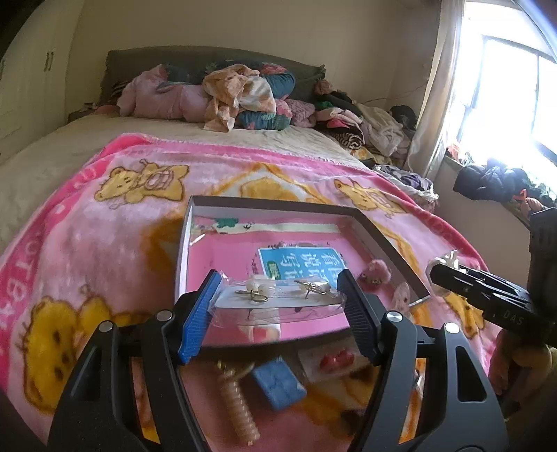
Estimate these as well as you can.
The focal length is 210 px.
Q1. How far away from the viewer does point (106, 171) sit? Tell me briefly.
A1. Maybe 37.5 cm.

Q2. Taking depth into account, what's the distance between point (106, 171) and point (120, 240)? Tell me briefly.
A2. Approximately 27.9 cm.

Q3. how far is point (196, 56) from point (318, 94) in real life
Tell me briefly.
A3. 117.6 cm

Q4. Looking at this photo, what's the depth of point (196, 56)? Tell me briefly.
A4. I'd say 138.0 cm.

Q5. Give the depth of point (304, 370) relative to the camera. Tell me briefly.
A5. The depth is 15.7 cm.

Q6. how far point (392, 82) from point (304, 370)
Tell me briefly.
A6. Straight line: 284.4 cm.

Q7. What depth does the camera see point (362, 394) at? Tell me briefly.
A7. It's roughly 14.2 cm from the lens.

